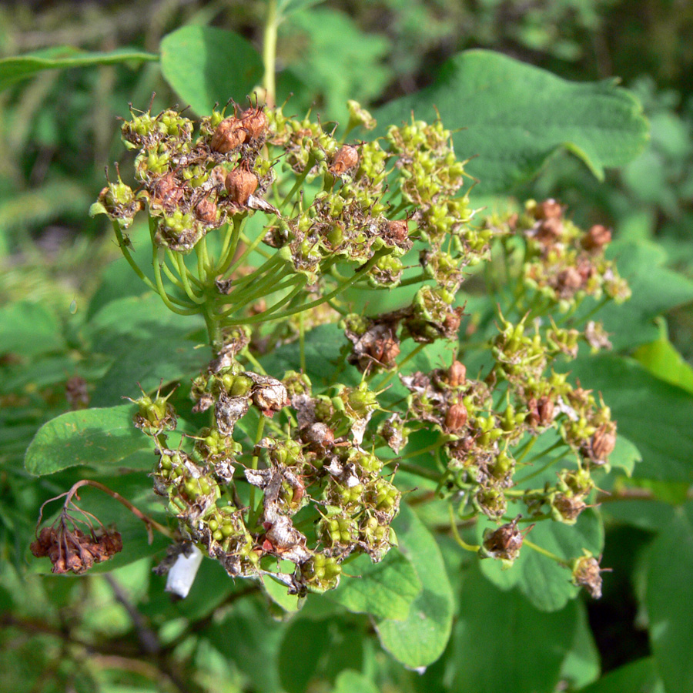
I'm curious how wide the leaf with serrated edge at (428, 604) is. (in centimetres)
roughly 1.0cm

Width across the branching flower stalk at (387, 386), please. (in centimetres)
About 6.6cm across.

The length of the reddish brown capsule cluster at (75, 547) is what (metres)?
Around 0.010m, longest side.

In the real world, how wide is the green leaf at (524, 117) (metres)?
I'd estimate 0.018m.

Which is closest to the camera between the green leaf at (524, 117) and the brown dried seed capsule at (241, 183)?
The brown dried seed capsule, it seems.

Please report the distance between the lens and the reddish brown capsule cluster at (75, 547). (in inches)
4.5in.

